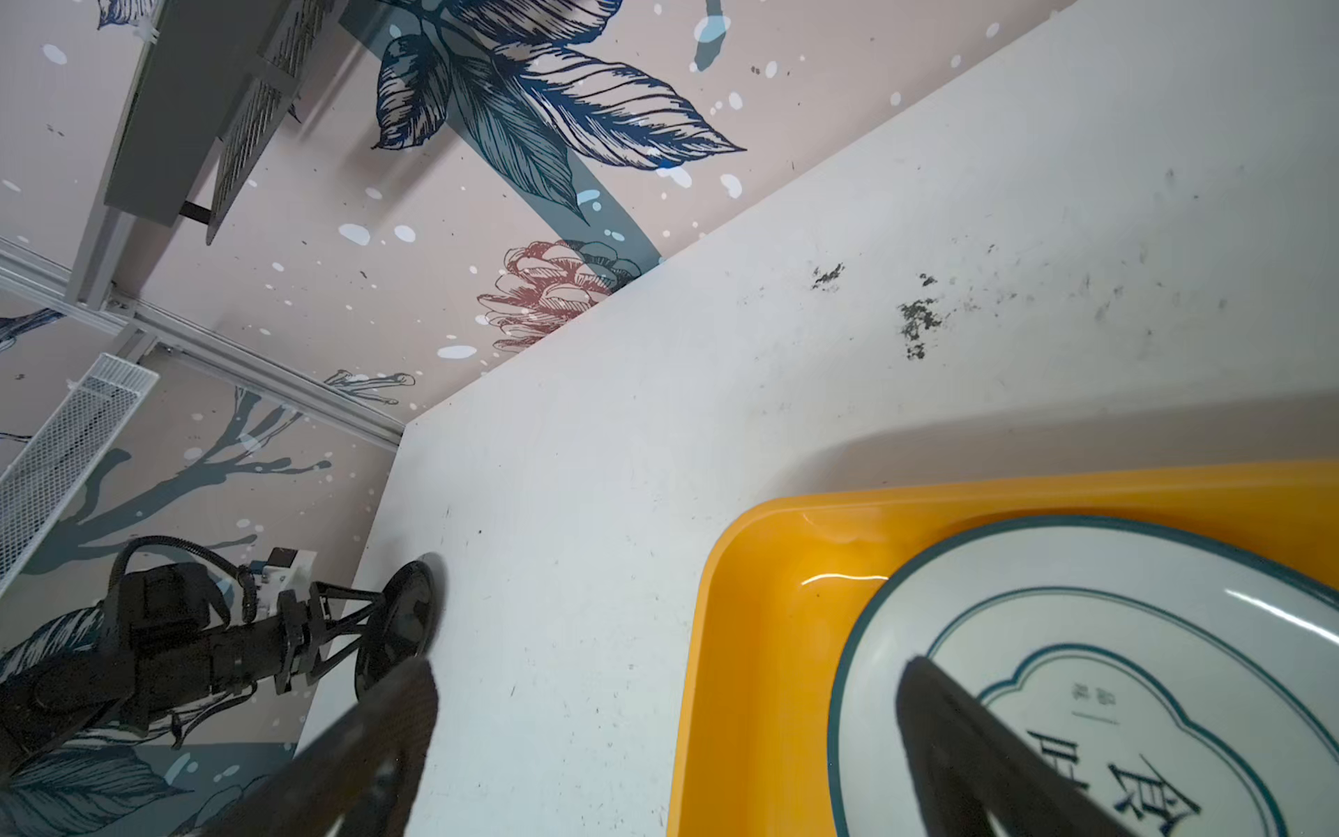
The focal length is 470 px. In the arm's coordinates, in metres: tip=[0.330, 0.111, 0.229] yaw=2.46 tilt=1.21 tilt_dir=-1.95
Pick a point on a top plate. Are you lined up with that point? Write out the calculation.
Top plate: at (1141, 646)
Where the gripper would land if it went straight down: (931, 739)
Offset right in the picture ≈ 0.089 m
Offset up in the picture ≈ 0.021 m
Picture right, in the arm's axes = (cos(yaw), sin(yaw)) = (cos(2.46), sin(2.46)) = (-0.777, 0.630)
Picture up, in the arm's axes = (-sin(yaw), cos(yaw)) = (-0.630, -0.777)
Move = offset right × picture right + offset up × picture up = 0.089 × (-0.777, 0.630) + 0.021 × (-0.630, -0.777) = (-0.082, 0.040) m
New position = tip + move = (0.330, 0.111) + (-0.082, 0.040) = (0.248, 0.151) m
Distance to move = √((-0.082)² + 0.040²) = 0.091 m
Lined up (within 0.02 m)? 0.091 ≥ 0.02, so no
